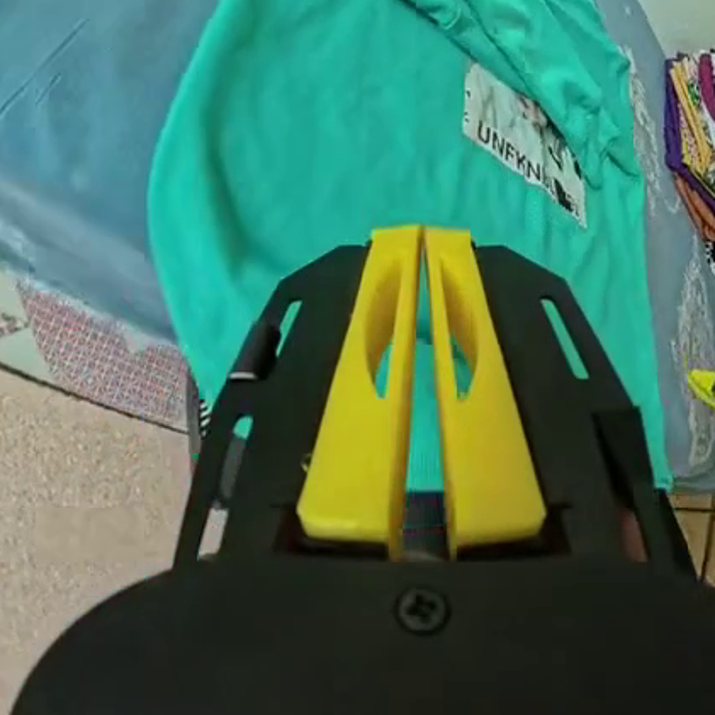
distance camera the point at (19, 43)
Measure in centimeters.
Approx. 17.2cm
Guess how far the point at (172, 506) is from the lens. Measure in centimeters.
Approx. 85.4cm
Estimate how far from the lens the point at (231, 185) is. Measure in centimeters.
Approx. 25.3cm
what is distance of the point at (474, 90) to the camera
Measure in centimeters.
Approx. 40.0cm
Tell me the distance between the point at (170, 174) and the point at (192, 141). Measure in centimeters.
Approx. 2.1cm
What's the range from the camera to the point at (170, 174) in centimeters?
Approx. 22.9cm
